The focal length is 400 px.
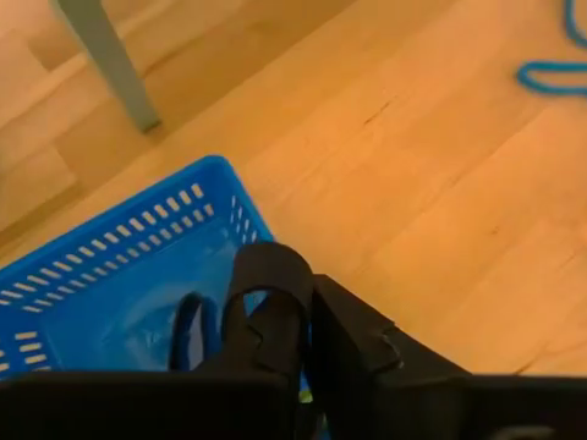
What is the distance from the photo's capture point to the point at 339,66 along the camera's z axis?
0.884 ft

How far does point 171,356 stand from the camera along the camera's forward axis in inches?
7.91

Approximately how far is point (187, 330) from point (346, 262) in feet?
0.323

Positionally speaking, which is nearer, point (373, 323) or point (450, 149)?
point (373, 323)

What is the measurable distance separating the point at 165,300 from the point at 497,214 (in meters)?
0.204

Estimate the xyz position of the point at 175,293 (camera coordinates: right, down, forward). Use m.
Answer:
(-0.068, 0.043, 0.223)

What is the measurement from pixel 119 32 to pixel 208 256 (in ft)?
0.573

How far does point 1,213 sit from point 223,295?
5.94 inches

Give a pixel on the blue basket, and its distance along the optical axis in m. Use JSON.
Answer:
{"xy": [104, 287], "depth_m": 0.222}

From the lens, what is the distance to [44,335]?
8.41 inches

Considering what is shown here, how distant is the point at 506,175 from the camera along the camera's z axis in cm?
25.3

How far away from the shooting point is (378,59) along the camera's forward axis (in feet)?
0.891

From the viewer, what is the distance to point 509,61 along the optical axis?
10.78 inches

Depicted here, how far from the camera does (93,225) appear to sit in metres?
0.178

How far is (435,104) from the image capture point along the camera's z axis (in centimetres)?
26.4

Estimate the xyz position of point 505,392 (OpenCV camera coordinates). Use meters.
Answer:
(0.019, 0.015, 0.036)

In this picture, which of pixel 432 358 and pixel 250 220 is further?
pixel 250 220

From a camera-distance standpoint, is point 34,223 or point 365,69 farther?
point 365,69
